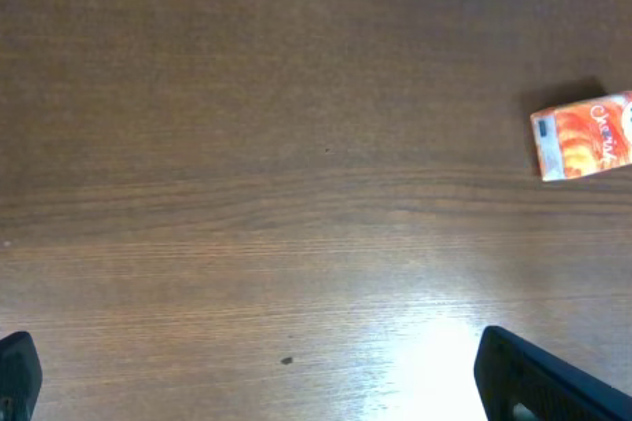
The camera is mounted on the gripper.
<question>How much left-right adjustment before the fingers are lined up with the small orange packet (cm)? No need to be exact. Tell me briefly.</question>
<answer>For the small orange packet: 24 centimetres right.</answer>
